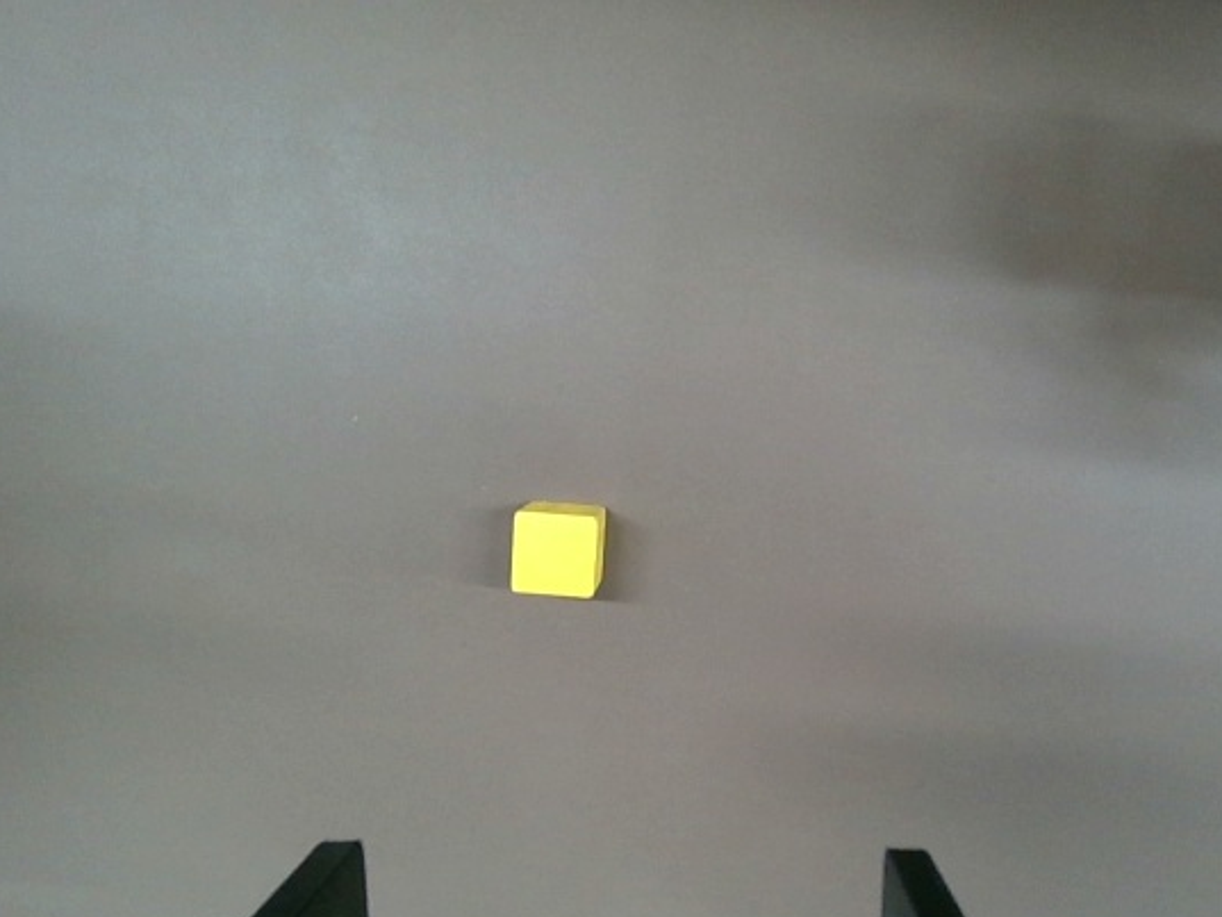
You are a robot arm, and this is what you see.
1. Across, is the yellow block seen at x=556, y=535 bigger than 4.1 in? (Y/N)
N
